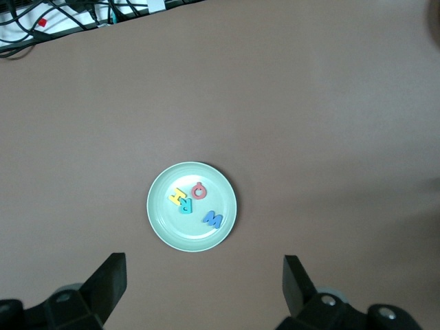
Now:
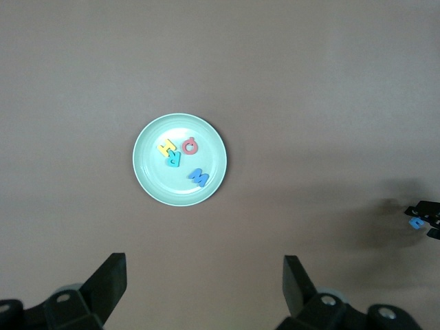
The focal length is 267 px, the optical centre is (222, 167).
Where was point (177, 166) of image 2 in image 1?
[190, 212]
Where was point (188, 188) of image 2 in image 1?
[205, 232]
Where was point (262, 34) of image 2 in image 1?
[246, 74]
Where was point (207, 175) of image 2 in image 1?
[220, 216]
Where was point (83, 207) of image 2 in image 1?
hidden
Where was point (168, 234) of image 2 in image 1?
[193, 281]
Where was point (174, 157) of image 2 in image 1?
[186, 204]
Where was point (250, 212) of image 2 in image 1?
[271, 245]
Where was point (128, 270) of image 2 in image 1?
[161, 324]
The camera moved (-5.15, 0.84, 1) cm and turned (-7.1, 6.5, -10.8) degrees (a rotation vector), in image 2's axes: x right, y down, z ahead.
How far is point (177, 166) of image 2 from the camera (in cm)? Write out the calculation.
Same point in image 1: (190, 212)
Lens distortion: small
With the camera's turn undone = (190, 212) rotated by (7.1, -6.5, 10.8) degrees = (155, 170)
Disparity in x = 155 − 177 = -22 px
Pixels from centre = 155 − 222 = -67 px
Depth = (focal length × move right − pixels from centre × move ahead) ÷ disparity = (267 × (-5.15) − (-67) × 1) ÷ (-22) = (-1375.05 − (-67)) ÷ (-22) = -1308.05 ÷ (-22) = 59.5 cm
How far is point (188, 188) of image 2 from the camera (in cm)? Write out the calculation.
Same point in image 1: (205, 232)
Lens distortion: small
With the camera's turn undone = (205, 232) rotated by (7.1, -6.5, 10.8) degrees = (166, 192)
Disparity in x = 166 − 188 = -22 px
Pixels from centre = 166 − 222 = -56 px
Depth = (focal length × move right − pixels from centre × move ahead) ÷ disparity = (267 × (-5.15) − (-56) × 1) ÷ (-22) = (-1375.05 − (-56)) ÷ (-22) = -1319.05 ÷ (-22) = 60.0 cm
